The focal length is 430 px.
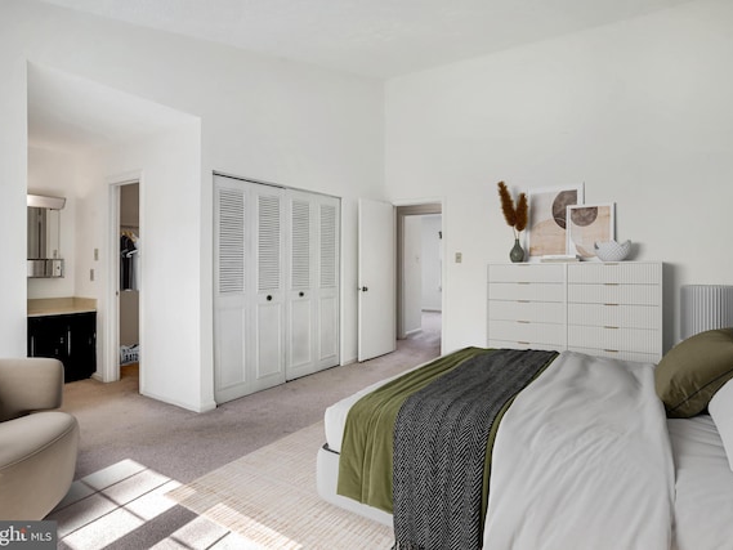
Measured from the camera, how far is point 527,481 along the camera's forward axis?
53.0 inches

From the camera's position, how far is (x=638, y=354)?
3.54 meters

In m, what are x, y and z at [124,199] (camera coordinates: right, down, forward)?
(-2.87, -0.90, 5.21)

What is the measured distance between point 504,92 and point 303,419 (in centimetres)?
386

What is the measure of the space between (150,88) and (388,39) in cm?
213

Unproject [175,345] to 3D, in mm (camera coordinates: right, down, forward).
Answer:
(-1548, 577, 3554)

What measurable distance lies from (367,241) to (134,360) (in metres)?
3.01

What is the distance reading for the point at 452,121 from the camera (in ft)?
16.1

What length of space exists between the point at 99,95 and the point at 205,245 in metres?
1.21

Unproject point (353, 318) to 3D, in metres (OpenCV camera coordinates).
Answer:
(-0.14, 0.51, 4.97)

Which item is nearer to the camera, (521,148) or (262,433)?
(262,433)

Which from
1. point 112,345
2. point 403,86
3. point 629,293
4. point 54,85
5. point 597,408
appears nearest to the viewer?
point 597,408

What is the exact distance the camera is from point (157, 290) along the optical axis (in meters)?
3.69

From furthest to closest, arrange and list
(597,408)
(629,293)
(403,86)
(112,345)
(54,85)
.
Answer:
(403,86) > (112,345) > (629,293) > (54,85) > (597,408)

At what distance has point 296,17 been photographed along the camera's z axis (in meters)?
3.32

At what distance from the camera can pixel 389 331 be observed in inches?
212

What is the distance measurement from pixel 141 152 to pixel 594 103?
4229mm

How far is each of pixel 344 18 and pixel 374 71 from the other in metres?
1.44

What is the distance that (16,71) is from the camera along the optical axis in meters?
2.53

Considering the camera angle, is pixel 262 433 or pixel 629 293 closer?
pixel 262 433

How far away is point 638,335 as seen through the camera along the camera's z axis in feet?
11.6

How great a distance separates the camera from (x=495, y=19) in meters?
3.73

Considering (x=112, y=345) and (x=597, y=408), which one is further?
(x=112, y=345)
